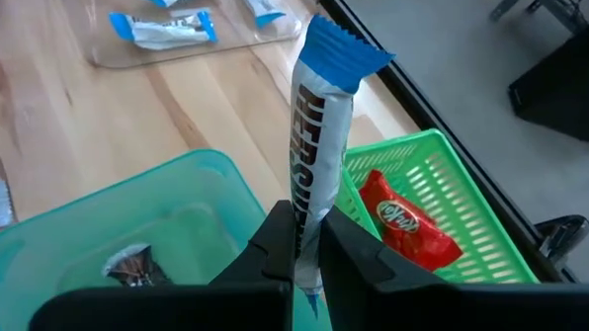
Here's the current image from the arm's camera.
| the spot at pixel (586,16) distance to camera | 220.1cm |
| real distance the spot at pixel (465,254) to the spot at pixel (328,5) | 32.0cm |
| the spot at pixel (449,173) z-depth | 27.3cm |
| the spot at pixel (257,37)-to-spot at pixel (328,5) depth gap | 5.9cm |
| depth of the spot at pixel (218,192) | 21.8cm |
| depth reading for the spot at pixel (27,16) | 26.7cm |
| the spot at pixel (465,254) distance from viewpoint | 27.1cm |
